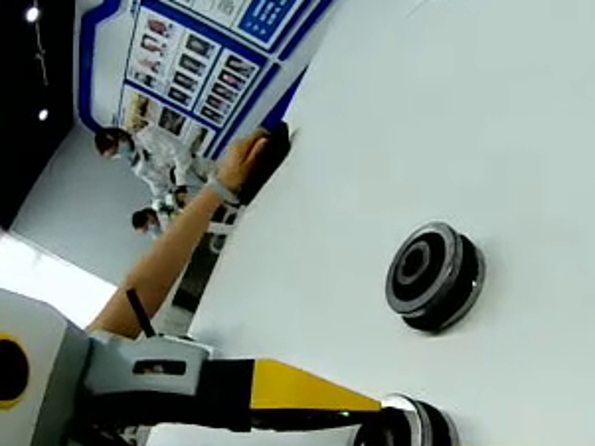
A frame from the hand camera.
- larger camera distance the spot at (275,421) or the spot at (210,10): The spot at (210,10)
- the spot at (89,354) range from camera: 16.2 cm
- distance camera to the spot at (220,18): 262.4 cm
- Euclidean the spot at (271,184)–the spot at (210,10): 247.5 cm
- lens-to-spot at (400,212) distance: 23.9 cm
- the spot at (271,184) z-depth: 63.0 cm
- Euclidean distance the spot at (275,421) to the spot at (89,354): 8.9 cm
